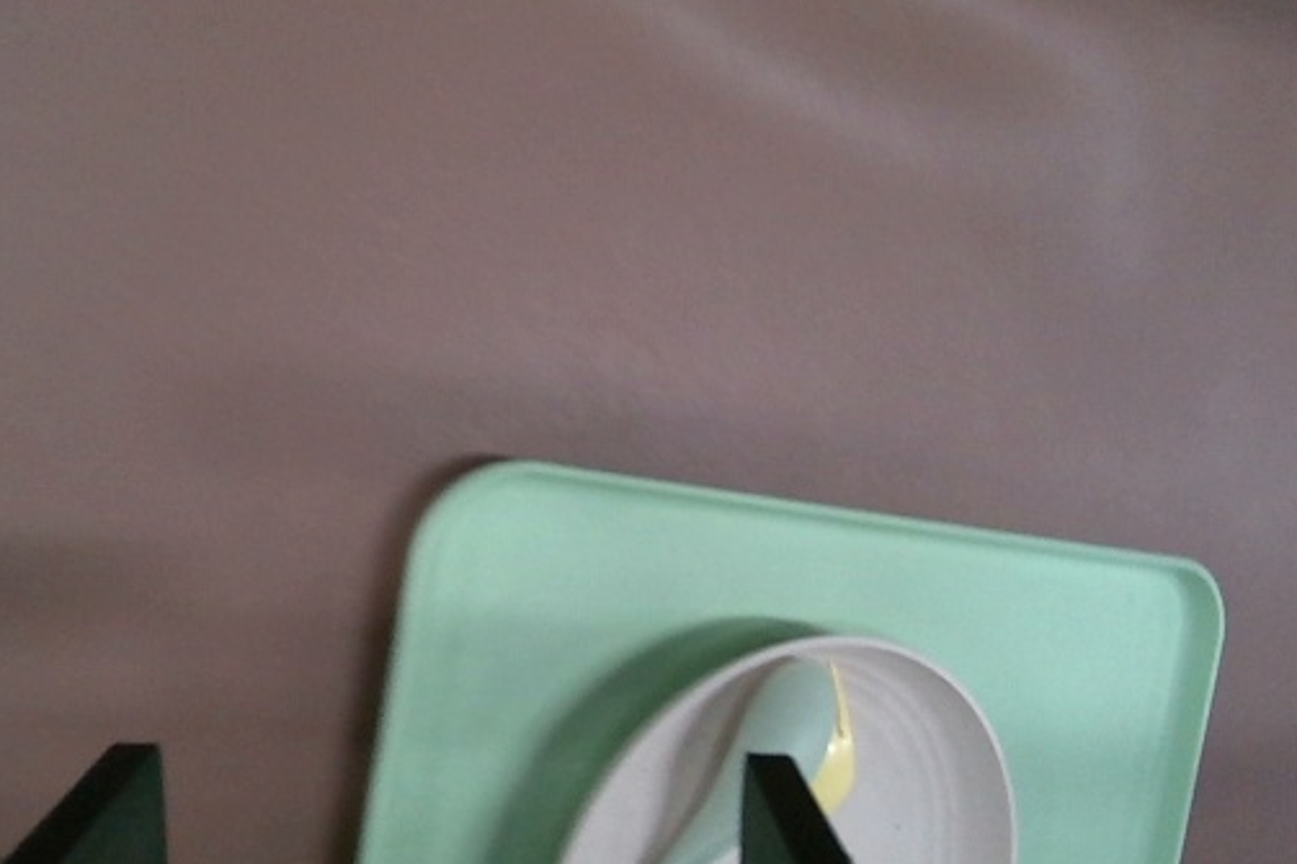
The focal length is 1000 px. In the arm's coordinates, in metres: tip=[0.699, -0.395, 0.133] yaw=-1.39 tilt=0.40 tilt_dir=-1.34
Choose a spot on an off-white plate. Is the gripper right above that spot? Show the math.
Off-white plate: pixel (929, 808)
Going straight down, the gripper lands at: (299, 620)
Gap right in the image ~ 0.220 m
Gap up in the image ~ -0.090 m
Image right, in the arm's axes = (cos(yaw), sin(yaw)) = (cos(-1.39), sin(-1.39)) = (0.180, -0.984)
Image up, in the arm's axes = (-sin(yaw), cos(yaw)) = (0.984, 0.180)
Move = gap right * image right + gap up * image up = 0.220 * (0.180, -0.984) + (-0.090) * (0.984, 0.180) = (-0.049, -0.233) m
Goal = tip + move = (0.699, -0.395) + (-0.049, -0.233) = (0.650, -0.628) m
Distance to move = sqrt((-0.049)**2 + (-0.233)**2) = 0.238 m
Lined up (within 0.02 m)? 0.238 >= 0.02, so no
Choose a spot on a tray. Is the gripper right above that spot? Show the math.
Tray: pixel (573, 599)
Going straight down, the gripper lands at: (299, 620)
Gap right in the image ~ 0.086 m
Gap up in the image ~ -0.002 m
Image right, in the arm's axes = (cos(yaw), sin(yaw)) = (cos(-1.39), sin(-1.39)) = (0.180, -0.984)
Image up, in the arm's axes = (-sin(yaw), cos(yaw)) = (0.984, 0.180)
Move = gap right * image right + gap up * image up = 0.086 * (0.180, -0.984) + (-0.002) * (0.984, 0.180) = (0.014, -0.085) m
Goal = tip + move = (0.699, -0.395) + (0.014, -0.085) = (0.713, -0.480) m
Distance to move = sqrt(0.014**2 + (-0.085)**2) = 0.086 m
Lined up (within 0.02 m)? 0.086 >= 0.02, so no
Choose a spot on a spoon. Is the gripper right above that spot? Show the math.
Spoon: pixel (798, 705)
Going straight down, the gripper lands at: (299, 620)
Gap right in the image ~ 0.159 m
Gap up in the image ~ -0.041 m
Image right, in the arm's axes = (cos(yaw), sin(yaw)) = (cos(-1.39), sin(-1.39)) = (0.180, -0.984)
Image up, in the arm's axes = (-sin(yaw), cos(yaw)) = (0.984, 0.180)
Move = gap right * image right + gap up * image up = 0.159 * (0.180, -0.984) + (-0.041) * (0.984, 0.180) = (-0.012, -0.164) m
Goal = tip + move = (0.699, -0.395) + (-0.012, -0.164) = (0.687, -0.559) m
Distance to move = sqrt((-0.012)**2 + (-0.164)**2) = 0.164 m
Lined up (within 0.02 m)? 0.164 >= 0.02, so no
